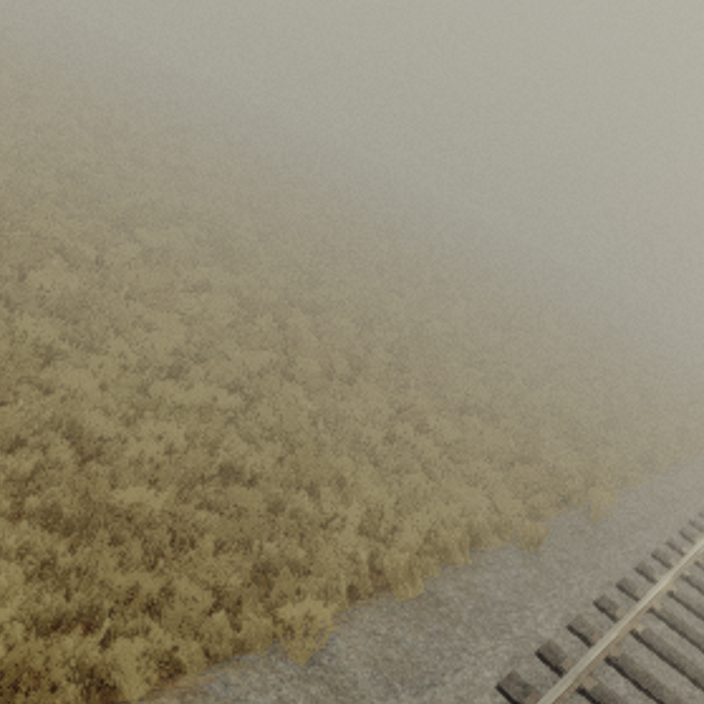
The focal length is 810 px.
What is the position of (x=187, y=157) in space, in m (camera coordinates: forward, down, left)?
(30.74, -7.56, 6.13)

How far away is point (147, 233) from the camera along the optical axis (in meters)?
17.9

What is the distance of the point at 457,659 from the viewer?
352 inches

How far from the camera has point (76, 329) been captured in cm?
1260

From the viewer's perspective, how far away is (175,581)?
27.3 ft

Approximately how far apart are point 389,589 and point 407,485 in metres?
2.74

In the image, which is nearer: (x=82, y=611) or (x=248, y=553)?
(x=82, y=611)

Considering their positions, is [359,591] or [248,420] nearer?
[359,591]

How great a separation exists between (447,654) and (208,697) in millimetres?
2885

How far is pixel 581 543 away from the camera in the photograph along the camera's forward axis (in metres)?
13.5

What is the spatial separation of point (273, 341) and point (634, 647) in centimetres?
825

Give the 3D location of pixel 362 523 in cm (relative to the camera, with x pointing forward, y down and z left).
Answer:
(1136, 219, -20)

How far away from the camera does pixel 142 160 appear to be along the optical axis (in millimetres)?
25968

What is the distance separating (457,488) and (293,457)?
2889mm

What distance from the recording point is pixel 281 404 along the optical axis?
43.1 feet

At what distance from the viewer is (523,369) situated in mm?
24275

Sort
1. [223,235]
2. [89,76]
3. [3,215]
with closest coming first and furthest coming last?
1. [3,215]
2. [223,235]
3. [89,76]

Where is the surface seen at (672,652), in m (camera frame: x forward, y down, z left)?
(10.93, 3.84, -4.24)

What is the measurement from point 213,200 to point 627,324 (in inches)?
1327

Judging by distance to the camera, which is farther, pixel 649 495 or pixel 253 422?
pixel 649 495

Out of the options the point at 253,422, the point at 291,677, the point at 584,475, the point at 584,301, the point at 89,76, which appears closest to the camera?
the point at 291,677

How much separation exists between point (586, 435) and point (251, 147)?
1008 inches
